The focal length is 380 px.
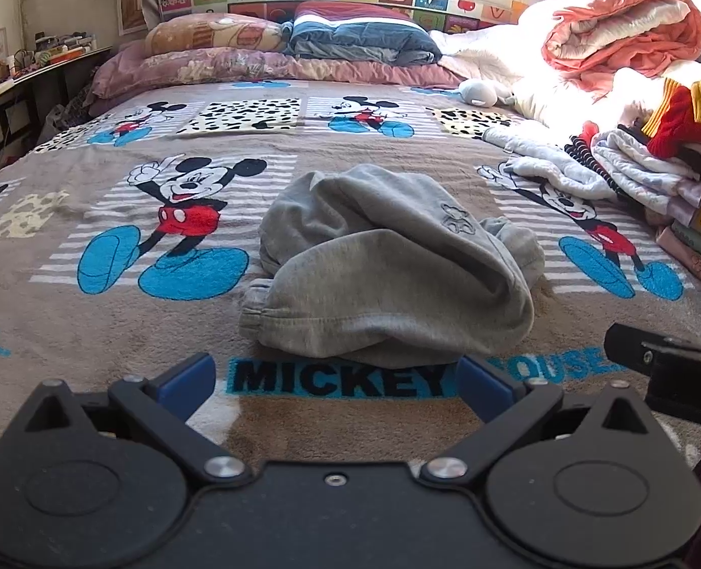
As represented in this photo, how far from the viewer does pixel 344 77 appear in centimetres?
118.5

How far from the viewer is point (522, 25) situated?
101.5 centimetres

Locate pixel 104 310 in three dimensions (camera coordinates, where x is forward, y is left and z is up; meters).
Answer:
(0.308, 0.238, -0.028)

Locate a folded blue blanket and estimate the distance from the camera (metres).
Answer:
(360, 40), 1.167 metres

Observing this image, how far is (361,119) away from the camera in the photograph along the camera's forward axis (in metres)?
0.794

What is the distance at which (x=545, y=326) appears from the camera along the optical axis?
33.4 cm

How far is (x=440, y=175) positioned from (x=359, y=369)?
0.408 meters

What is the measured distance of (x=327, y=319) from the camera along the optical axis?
0.283m

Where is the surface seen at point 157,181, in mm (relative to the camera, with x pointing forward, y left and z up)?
(525, 306, 162)

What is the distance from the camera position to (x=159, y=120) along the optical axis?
0.815m

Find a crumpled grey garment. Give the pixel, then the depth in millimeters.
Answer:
(385,267), 302 millimeters

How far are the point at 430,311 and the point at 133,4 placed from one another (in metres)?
2.047

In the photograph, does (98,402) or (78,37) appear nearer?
(98,402)

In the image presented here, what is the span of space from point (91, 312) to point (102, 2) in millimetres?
2022

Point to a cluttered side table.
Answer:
[6, 76]

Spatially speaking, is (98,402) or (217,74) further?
(217,74)

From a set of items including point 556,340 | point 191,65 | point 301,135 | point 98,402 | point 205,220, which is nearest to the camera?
point 98,402

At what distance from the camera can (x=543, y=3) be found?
0.877 metres

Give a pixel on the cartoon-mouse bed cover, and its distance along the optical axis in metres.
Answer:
[81, 348], 0.272 metres

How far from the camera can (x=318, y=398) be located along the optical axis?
0.265 m

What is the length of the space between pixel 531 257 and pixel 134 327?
387 millimetres
